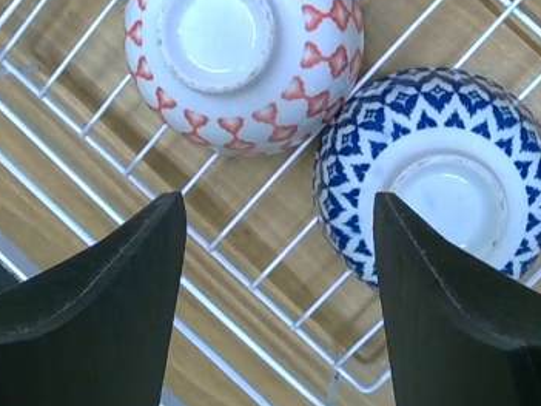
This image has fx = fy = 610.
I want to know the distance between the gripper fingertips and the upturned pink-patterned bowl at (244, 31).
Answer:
About 10.9 cm
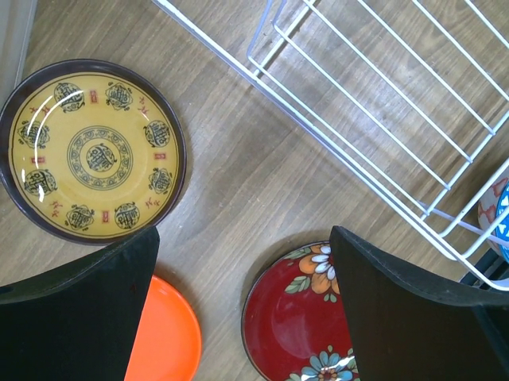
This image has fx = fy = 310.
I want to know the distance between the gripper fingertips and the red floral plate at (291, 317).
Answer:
About 18.5 cm
